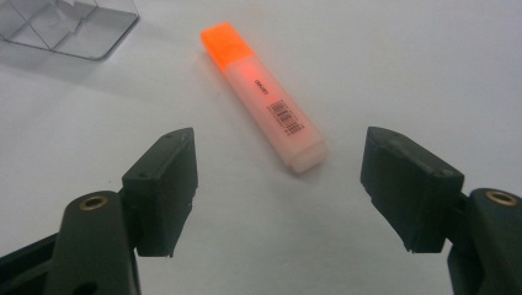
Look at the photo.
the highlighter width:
24mm
